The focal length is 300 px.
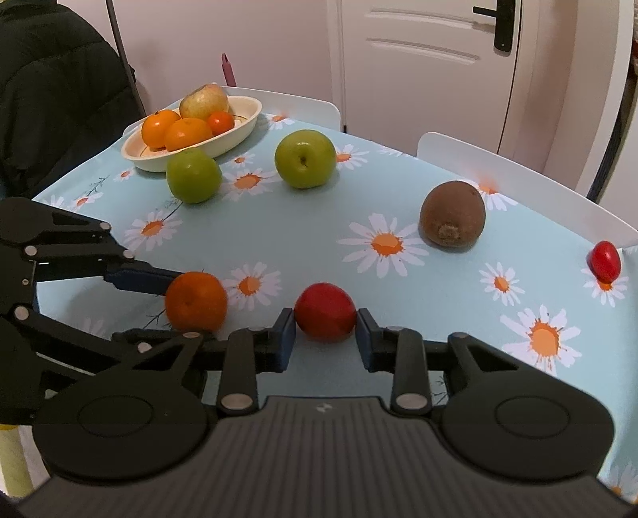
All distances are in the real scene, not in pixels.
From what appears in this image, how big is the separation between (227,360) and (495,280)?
18.3cm

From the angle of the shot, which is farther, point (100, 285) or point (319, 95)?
point (319, 95)

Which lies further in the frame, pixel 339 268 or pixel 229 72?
pixel 229 72

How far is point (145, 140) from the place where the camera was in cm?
33.2

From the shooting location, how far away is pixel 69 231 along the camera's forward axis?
12.1 cm

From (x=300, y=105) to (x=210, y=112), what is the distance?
12.1 centimetres

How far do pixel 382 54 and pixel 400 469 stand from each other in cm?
132.1

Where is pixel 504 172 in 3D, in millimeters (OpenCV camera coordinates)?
(168, -70, 234)

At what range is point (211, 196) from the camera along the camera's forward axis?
0.881 ft

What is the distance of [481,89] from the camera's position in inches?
33.80

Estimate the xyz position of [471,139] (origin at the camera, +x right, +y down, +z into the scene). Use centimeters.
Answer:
(57.9, -42.8, 101.6)

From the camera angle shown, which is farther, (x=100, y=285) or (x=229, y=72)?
(x=229, y=72)

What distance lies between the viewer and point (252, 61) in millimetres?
926

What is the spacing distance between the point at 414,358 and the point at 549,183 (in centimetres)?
23.4

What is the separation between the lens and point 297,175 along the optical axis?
24.3 cm

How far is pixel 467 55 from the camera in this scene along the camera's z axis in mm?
810

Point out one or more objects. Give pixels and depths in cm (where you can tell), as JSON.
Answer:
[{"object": "kiwi", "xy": [452, 220], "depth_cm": 18.8}, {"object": "white bowl", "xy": [235, 135], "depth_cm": 30.5}, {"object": "red fruit", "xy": [325, 317], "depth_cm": 13.2}, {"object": "small red tomato", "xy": [605, 257]}, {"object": "black coat", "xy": [51, 103]}]

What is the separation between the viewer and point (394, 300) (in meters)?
0.18
